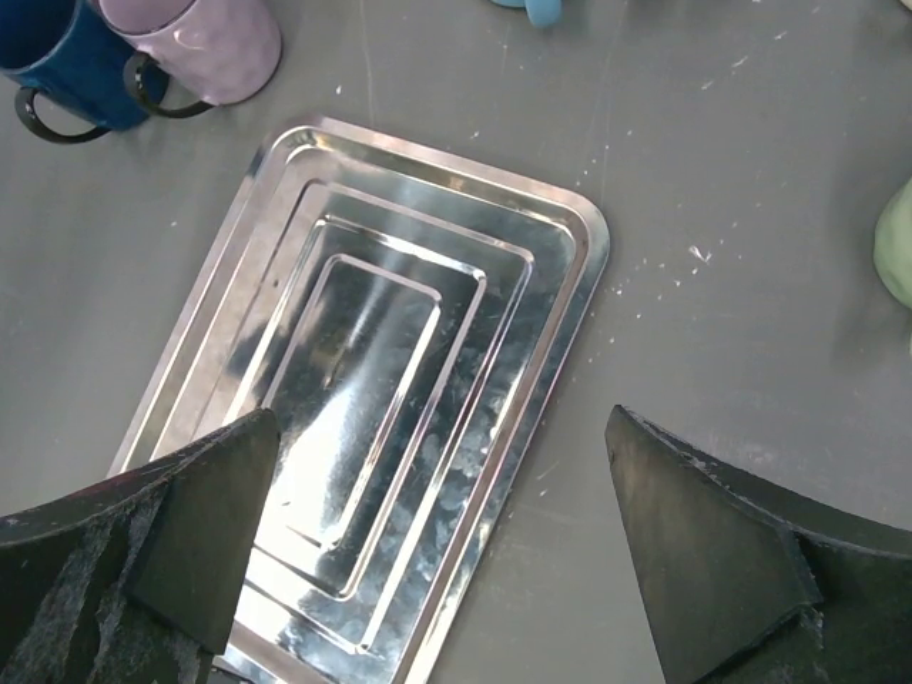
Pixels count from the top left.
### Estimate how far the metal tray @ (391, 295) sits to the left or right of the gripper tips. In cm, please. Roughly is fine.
Should be 4 cm left.

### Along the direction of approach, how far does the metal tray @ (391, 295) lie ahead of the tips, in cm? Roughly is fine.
That'd be 18 cm.

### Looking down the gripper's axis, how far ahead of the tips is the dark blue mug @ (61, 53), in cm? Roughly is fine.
31 cm.

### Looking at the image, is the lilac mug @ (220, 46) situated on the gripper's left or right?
Easy: left.

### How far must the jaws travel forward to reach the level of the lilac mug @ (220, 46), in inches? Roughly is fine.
Approx. 12 in.

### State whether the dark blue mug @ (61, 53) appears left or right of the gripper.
I'm going with left.

